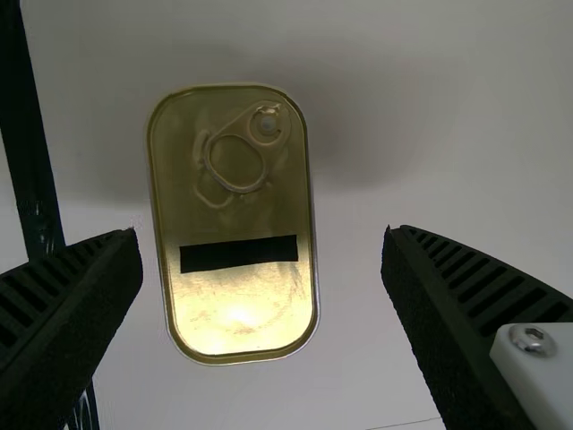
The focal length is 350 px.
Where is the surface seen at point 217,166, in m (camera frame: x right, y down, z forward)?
(-0.025, -0.017, 0.124)

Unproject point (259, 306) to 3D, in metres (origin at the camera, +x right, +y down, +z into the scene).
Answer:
(-0.011, 0.035, 0.132)

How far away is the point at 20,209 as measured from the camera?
16.3 cm

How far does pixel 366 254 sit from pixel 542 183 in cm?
10.3

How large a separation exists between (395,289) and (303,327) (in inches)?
1.73

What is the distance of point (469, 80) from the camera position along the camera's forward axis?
175 mm

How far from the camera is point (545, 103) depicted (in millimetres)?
181

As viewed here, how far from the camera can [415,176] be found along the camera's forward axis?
0.590 ft

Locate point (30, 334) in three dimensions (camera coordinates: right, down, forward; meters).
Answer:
(-0.050, 0.023, 0.068)

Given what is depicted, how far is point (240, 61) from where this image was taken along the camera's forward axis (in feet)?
0.53

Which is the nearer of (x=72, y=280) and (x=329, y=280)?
(x=72, y=280)

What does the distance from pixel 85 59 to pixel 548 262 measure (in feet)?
0.85

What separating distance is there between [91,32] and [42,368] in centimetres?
14.7

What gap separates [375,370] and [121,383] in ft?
0.45

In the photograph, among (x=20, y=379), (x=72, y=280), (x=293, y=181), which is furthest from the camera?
(x=293, y=181)

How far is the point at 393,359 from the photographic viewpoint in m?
0.20

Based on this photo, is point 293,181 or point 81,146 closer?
point 293,181

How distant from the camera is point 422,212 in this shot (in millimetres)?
183

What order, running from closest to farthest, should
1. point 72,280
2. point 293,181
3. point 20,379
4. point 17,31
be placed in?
point 20,379 → point 72,280 → point 293,181 → point 17,31

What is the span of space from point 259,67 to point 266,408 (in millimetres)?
178

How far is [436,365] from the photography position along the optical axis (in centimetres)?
7.7

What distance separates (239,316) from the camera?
0.13 m
